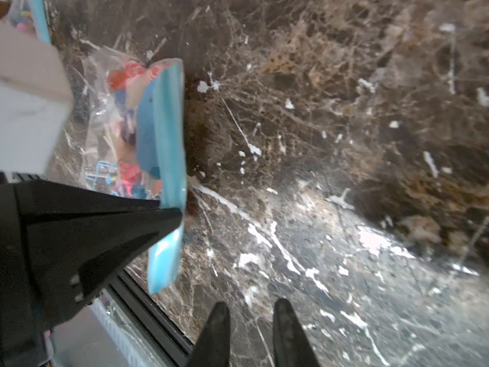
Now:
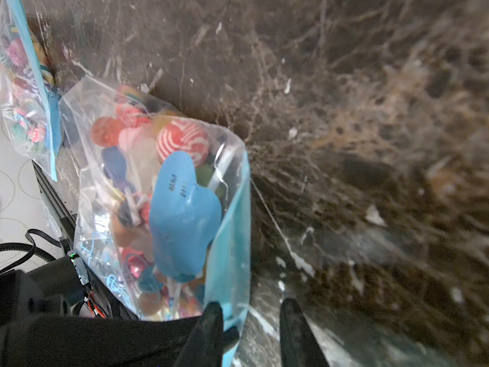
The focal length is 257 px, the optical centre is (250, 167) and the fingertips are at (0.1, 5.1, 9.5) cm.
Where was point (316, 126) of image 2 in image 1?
[261, 60]
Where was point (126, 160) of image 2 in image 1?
[128, 96]
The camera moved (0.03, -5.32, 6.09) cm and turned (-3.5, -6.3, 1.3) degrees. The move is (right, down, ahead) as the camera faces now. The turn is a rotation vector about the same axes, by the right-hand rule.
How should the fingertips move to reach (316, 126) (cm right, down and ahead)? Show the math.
In image 1: (261, 60)
Lens distortion: small, but non-square pixels can throw off triangulation
Estimated depth ≈ 7.8 cm
Right of the camera = (x - centre x) * depth / focal length = (316 - 250) * 7.8 / 257 = 2.0 cm
Down from the camera = (y - centre y) * depth / focal length = (126 - 167) * 7.8 / 257 = -1.2 cm
From the fingertips = (right, down, depth) - fingertips = (2.0, -1.2, 7.8) - (0.1, 5.1, 9.5) = (1.9, -6.3, -1.7) cm
Would closing now pinch that exact spot? no
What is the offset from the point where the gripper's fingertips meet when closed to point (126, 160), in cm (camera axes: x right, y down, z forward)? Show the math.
In image 1: (128, 96)
Lens distortion: small, but non-square pixels can throw off triangulation
Estimated depth ≈ 11.8 cm
Right of the camera = (x - centre x) * depth / focal length = (126 - 250) * 11.8 / 257 = -5.7 cm
Down from the camera = (y - centre y) * depth / focal length = (160 - 167) * 11.8 / 257 = -0.3 cm
From the fingertips = (right, down, depth) - fingertips = (-5.7, -0.3, 11.8) - (0.1, 5.1, 9.5) = (-5.8, -5.4, 2.3) cm
Would closing now pinch that exact spot? no
